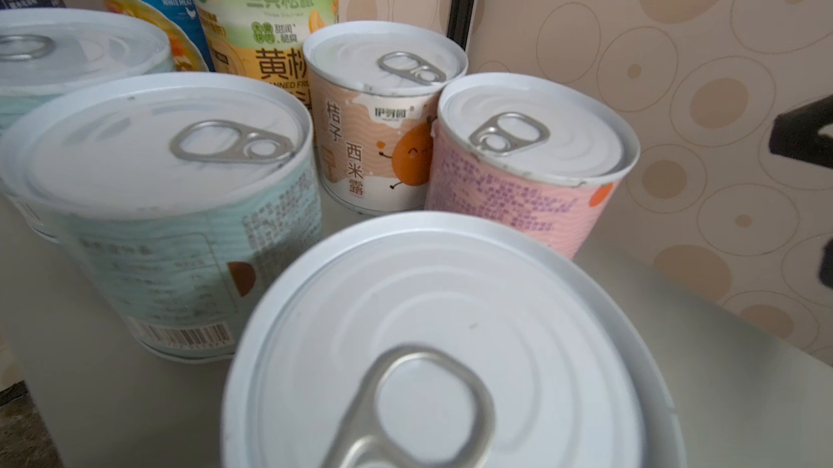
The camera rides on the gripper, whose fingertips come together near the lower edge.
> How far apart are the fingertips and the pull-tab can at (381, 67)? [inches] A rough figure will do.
6 inches, roughly.
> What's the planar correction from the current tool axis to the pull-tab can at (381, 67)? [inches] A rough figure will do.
It's 1 inch left and 4 inches up in the gripper's frame.
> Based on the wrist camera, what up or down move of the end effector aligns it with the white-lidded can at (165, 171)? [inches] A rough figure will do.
3 inches up.
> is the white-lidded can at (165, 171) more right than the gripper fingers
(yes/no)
No.
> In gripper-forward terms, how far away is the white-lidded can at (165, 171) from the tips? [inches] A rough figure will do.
I'd say 1 inch.
